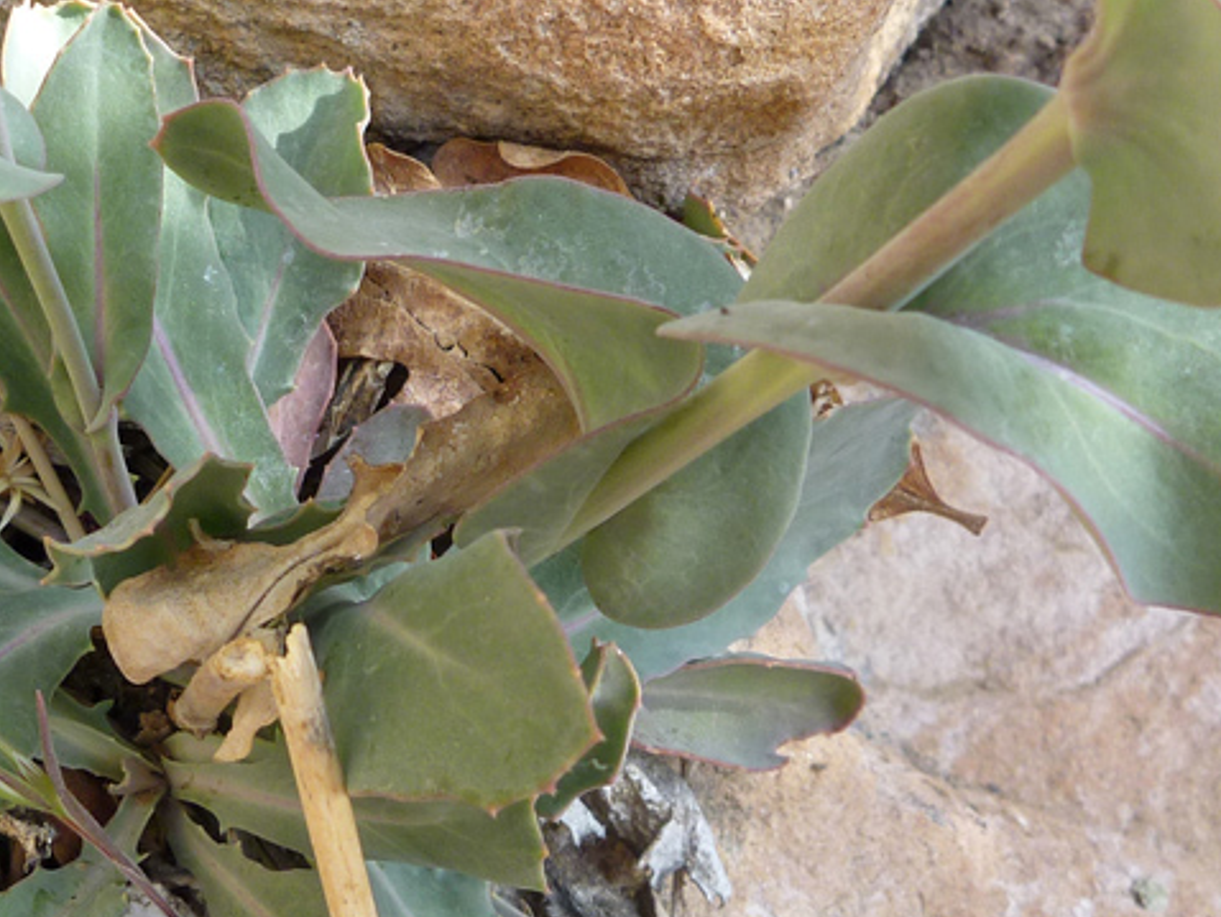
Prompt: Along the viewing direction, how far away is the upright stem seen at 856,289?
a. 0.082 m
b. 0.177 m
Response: b

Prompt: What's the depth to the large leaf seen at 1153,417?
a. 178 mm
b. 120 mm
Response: a

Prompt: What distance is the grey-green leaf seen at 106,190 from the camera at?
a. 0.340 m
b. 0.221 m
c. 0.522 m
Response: b

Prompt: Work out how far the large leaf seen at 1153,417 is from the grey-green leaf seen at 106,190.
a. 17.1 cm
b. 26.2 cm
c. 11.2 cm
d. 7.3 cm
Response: c

